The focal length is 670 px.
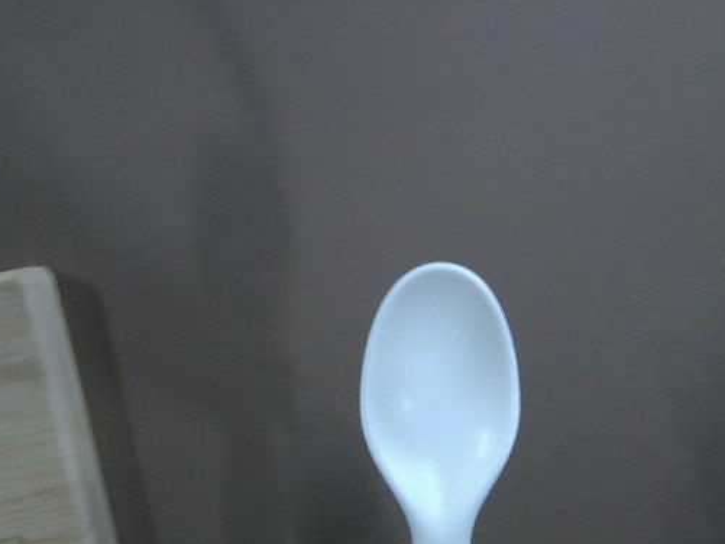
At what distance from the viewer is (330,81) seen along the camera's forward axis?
0.23m

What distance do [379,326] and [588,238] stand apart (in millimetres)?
102

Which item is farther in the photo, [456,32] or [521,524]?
[521,524]

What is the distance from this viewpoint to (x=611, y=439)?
0.24 metres

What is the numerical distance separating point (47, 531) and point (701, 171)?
0.826 feet

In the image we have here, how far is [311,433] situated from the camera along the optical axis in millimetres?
242

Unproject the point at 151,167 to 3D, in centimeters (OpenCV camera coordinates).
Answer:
(-7.1, -3.6, 23.1)

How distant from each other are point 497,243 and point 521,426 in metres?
0.07

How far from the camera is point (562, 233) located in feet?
0.76

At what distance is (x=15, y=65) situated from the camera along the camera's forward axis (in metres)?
0.23

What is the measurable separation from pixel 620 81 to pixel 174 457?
202 millimetres

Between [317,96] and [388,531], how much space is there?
15.6 cm

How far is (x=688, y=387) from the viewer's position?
0.775 ft

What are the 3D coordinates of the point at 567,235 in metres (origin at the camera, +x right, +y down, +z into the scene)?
(0.071, -0.013, 0.231)

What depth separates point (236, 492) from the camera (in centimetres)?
24.5

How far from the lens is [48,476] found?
22.7 cm

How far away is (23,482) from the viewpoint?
0.747 ft

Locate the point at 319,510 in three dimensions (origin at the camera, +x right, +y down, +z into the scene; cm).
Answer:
(-1.5, 8.5, 24.5)
